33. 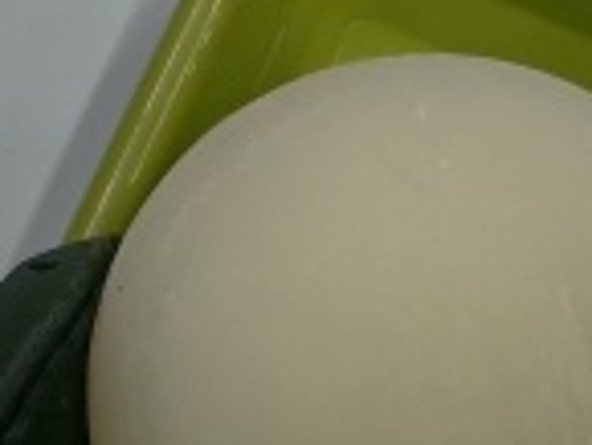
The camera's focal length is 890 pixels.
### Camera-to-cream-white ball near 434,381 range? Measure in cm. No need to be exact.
7 centimeters

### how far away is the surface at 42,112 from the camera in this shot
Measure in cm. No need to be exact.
14 centimeters

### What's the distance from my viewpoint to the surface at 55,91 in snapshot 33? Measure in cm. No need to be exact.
14 centimeters

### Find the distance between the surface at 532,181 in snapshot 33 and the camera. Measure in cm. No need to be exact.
7 centimeters

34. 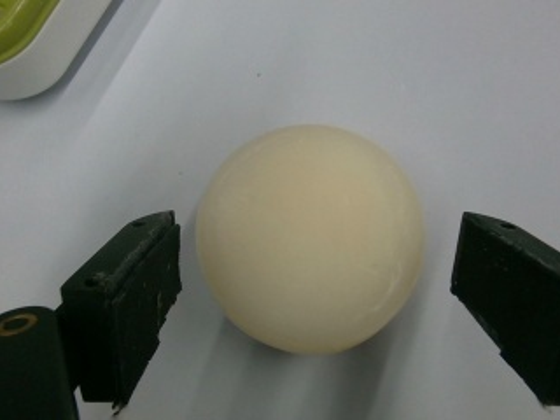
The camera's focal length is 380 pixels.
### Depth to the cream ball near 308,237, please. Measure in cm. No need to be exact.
10 centimeters

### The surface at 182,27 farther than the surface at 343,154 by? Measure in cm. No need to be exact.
5 centimeters

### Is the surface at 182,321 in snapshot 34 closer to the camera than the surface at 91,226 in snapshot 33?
no

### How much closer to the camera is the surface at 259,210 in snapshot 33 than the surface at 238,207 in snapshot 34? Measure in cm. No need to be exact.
3 centimeters

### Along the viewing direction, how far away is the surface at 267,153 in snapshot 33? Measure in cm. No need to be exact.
8 centimeters

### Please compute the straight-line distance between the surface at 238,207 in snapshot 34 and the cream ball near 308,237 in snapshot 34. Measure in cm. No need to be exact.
2 centimeters

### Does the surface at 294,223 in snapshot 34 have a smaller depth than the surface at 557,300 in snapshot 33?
no

